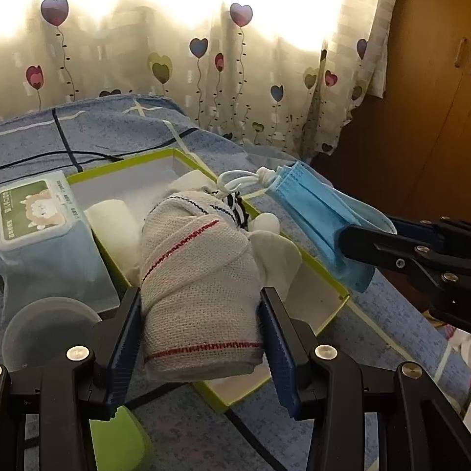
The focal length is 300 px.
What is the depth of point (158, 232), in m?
0.113
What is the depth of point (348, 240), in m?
0.149
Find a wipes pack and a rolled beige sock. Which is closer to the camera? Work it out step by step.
Wipes pack: pixel (38, 229), depth: about 20.3 cm
Rolled beige sock: pixel (195, 296), depth: about 9.6 cm
Depths: 9.6 < 20.3
Answer: rolled beige sock
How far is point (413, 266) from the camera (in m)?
0.116
